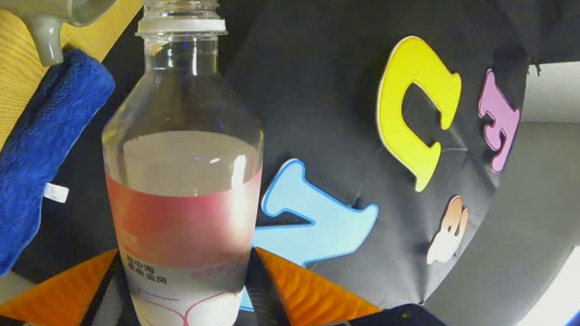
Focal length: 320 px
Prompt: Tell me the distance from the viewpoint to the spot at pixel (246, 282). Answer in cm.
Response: 13.5 cm

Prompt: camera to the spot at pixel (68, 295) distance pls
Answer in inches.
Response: 3.2 in

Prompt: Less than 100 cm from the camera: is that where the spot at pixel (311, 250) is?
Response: yes

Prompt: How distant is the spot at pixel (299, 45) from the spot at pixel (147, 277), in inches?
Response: 20.9 in

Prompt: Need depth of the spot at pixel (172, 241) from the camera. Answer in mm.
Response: 89 mm

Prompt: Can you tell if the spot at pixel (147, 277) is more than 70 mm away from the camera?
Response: yes

